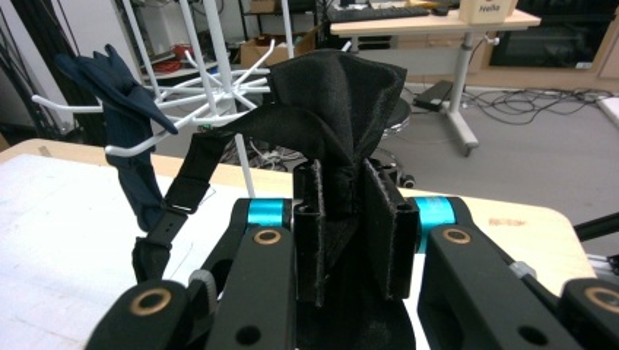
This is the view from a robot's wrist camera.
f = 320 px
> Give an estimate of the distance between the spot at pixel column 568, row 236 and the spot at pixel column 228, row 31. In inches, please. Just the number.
133.9
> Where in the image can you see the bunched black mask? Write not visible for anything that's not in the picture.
column 343, row 95
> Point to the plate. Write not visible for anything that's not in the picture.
not visible
